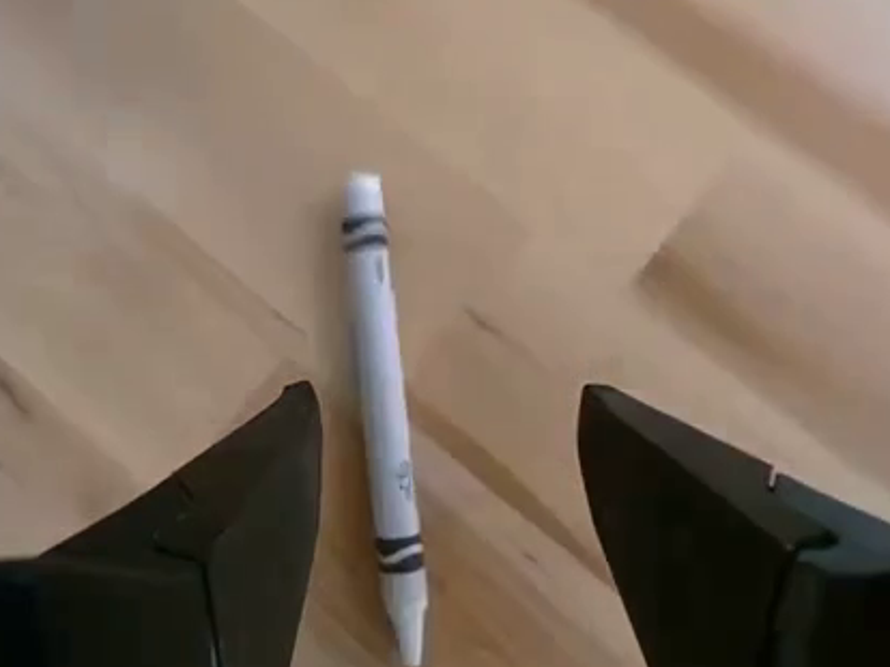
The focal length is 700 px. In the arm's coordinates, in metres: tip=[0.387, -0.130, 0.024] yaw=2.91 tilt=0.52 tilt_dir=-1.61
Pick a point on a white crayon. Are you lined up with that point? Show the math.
White crayon: at (383, 418)
Where the gripper would land: (465, 408)
Offset right in the picture: about -0.016 m
Offset up in the picture: about -0.003 m
Picture right, in the arm's axes = (cos(yaw), sin(yaw)) = (cos(2.91), sin(2.91)) = (-0.973, 0.230)
Picture up, in the arm's axes = (-sin(yaw), cos(yaw)) = (-0.230, -0.973)
Move = offset right * picture right + offset up * picture up = -0.016 * (-0.973, 0.230) + (-0.003) * (-0.230, -0.973) = (0.016, -0.001) m
New position = tip + move = (0.387, -0.130) + (0.016, -0.001) = (0.403, -0.131) m
Distance to move = sqrt(0.016^2 + (-0.001)^2) = 0.016 m
Lined up (within 0.02 m)? 0.016 < 0.02, so yes
